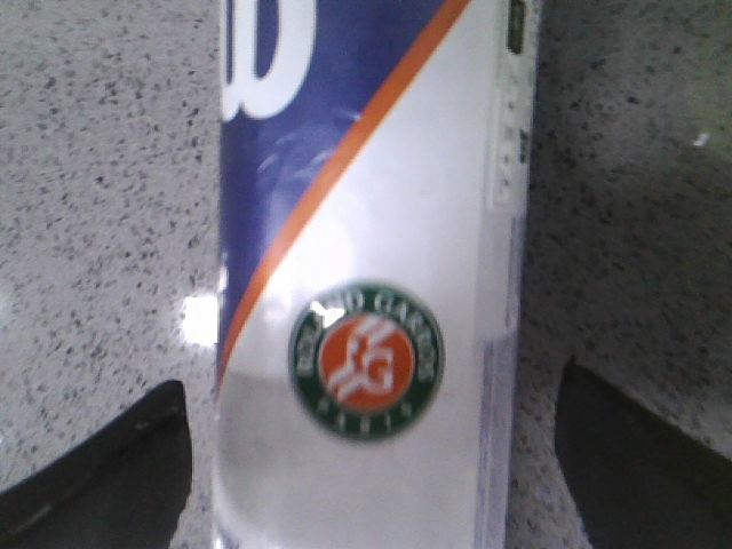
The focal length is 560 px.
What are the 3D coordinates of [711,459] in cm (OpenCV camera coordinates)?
(4.8, 2.7, 7.9)

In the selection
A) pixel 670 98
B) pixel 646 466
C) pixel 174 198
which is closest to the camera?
pixel 646 466

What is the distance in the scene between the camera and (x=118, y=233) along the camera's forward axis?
19.1cm

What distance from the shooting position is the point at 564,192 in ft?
0.543

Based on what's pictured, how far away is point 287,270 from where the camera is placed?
0.341ft

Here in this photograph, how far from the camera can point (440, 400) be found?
10.6 cm

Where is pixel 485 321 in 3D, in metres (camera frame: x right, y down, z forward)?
(0.024, 0.012, 0.108)

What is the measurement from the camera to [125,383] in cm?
19.7

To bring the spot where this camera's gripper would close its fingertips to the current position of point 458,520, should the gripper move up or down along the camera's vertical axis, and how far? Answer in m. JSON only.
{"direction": "down", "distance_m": 0.019}

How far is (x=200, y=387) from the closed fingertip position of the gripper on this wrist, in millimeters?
96

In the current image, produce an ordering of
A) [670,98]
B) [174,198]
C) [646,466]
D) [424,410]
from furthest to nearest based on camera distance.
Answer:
[174,198] > [670,98] > [424,410] > [646,466]

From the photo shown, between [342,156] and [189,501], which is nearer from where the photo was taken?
[342,156]

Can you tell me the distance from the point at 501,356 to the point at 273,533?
0.057 m

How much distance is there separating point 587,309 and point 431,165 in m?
0.093

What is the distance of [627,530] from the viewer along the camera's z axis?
90 millimetres

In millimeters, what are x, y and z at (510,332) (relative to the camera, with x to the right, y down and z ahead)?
(31, 15, 117)

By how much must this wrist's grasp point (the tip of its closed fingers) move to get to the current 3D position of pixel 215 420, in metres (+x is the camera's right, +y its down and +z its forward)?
(-0.034, 0.002, 0.003)

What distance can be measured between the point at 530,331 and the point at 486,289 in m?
0.072

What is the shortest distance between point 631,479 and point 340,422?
0.049 m

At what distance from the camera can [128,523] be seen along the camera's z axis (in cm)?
8.9

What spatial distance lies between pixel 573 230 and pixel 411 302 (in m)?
0.085

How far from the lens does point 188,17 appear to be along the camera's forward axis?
179 millimetres

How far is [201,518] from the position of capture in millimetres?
197

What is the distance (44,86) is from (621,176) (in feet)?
0.610

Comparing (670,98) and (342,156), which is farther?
(670,98)

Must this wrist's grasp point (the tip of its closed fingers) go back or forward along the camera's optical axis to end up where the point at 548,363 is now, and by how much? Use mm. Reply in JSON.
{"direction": "forward", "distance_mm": 55}
